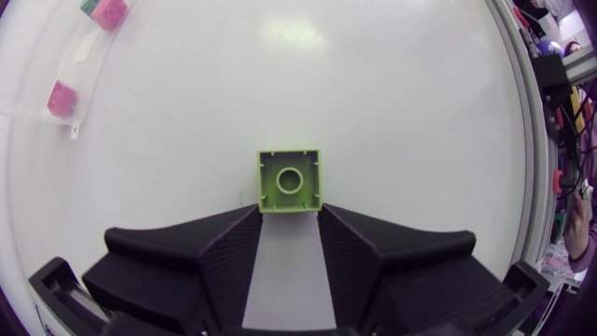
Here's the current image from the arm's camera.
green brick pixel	(290, 182)
